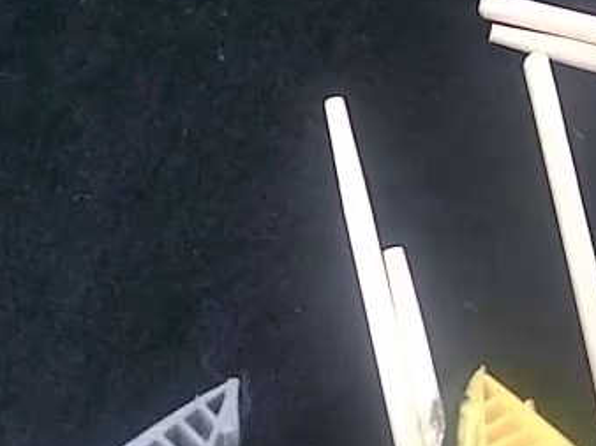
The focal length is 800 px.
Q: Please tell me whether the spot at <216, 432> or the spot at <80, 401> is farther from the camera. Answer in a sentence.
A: For the spot at <216, 432> versus the spot at <80, 401>, the deeper object is the spot at <80, 401>.
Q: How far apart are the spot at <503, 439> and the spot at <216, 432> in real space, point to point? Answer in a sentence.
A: As the crow flies, the spot at <503, 439> to the spot at <216, 432> is 4.3 centimetres.
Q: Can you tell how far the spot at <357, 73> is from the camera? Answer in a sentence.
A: The distance between the lens and the spot at <357, 73> is 18.6 centimetres.
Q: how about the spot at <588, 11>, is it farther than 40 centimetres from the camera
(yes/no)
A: No
